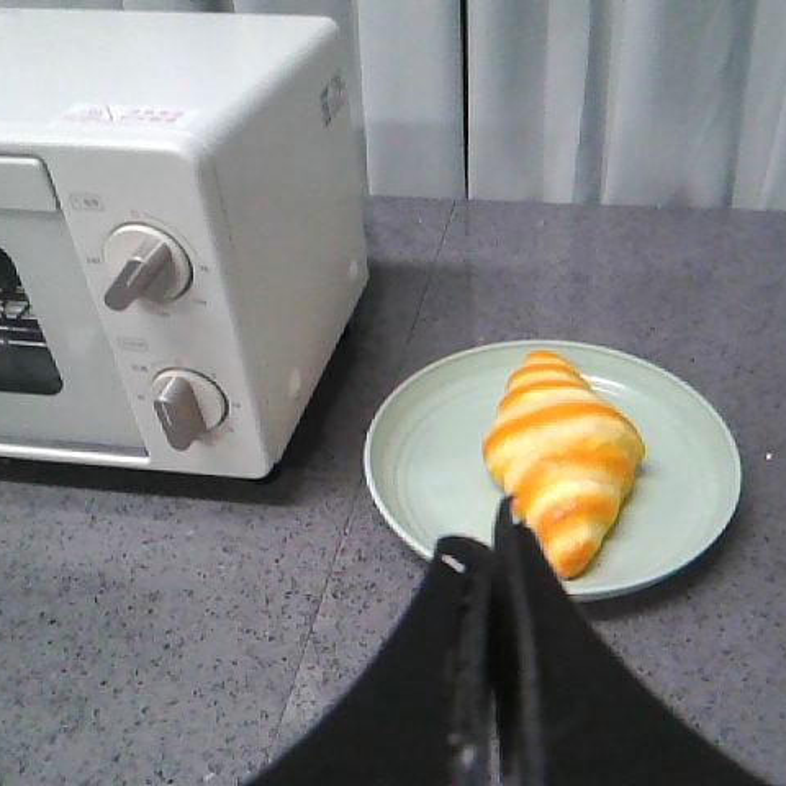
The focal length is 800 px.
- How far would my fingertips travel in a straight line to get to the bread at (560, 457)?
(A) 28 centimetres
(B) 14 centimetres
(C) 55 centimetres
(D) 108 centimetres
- (A)
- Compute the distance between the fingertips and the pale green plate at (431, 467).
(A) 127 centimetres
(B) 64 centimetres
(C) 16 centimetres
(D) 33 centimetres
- (D)
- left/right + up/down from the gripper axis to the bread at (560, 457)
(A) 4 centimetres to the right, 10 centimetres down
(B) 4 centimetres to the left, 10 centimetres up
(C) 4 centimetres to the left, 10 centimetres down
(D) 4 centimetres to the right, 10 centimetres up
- (A)
